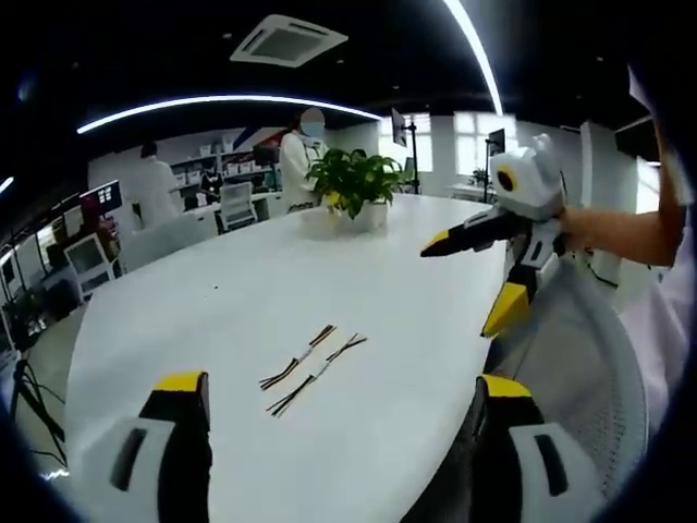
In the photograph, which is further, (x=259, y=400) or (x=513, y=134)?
(x=513, y=134)

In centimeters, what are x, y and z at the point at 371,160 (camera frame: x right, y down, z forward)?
(9.3, -39.7, 76.5)

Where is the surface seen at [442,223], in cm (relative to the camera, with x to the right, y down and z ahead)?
(45.0, -21.6, 99.3)

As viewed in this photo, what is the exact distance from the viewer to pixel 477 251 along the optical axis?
0.875ft

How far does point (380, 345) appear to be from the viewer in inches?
13.32

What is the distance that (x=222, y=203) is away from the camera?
2.682m

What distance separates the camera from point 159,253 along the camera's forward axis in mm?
832

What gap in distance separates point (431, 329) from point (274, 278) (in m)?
0.401

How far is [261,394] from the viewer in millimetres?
257

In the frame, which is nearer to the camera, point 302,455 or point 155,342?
point 302,455

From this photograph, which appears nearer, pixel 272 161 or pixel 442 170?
pixel 272 161

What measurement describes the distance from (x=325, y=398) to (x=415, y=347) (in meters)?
0.156

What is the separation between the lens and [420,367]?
11.36 inches

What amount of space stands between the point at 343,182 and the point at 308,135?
1.100 m

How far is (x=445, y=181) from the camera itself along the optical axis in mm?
5116

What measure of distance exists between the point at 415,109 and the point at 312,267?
6.280 m

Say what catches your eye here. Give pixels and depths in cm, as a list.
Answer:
- potted plant (354, 180): 77.6 cm
- white table (272, 272): 60.9 cm

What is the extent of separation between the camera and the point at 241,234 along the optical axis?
3.448 feet
